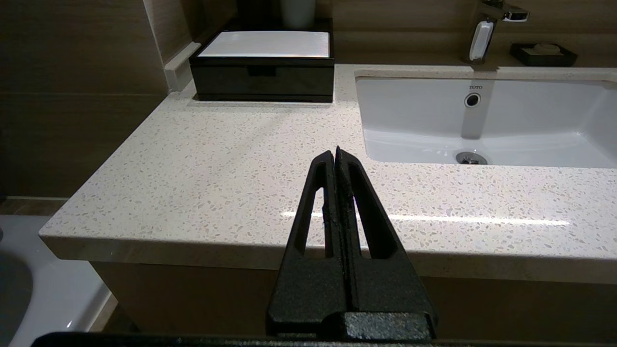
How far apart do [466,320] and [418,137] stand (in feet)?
1.296

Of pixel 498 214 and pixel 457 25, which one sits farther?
pixel 457 25

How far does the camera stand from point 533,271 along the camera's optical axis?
0.914 feet

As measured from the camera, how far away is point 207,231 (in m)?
0.291

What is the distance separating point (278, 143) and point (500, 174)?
0.263 meters

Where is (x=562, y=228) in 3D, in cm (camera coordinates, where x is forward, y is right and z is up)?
(28.7, 23.5, -4.6)

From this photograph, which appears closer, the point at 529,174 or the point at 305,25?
the point at 529,174

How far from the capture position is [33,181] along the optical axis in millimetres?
687

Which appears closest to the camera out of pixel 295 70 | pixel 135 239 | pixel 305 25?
pixel 135 239

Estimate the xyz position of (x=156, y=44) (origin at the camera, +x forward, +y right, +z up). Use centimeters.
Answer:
(47.1, -23.1, 20.5)

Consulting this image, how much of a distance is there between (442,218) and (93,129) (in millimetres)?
616

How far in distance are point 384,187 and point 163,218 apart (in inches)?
8.95

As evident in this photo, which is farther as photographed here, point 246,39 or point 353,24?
point 353,24

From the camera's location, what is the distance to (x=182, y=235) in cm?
28.8

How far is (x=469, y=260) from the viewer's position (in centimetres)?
27.4

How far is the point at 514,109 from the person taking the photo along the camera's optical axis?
2.034 feet

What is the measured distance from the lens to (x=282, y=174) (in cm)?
35.5

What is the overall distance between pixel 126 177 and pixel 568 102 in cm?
76.7

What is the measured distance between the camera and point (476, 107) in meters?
0.631

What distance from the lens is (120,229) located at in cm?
29.5

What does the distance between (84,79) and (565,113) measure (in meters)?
0.888

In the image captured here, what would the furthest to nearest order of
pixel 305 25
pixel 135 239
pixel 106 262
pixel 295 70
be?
1. pixel 305 25
2. pixel 295 70
3. pixel 106 262
4. pixel 135 239

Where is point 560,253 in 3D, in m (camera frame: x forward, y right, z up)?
(0.267, 0.217, -0.064)
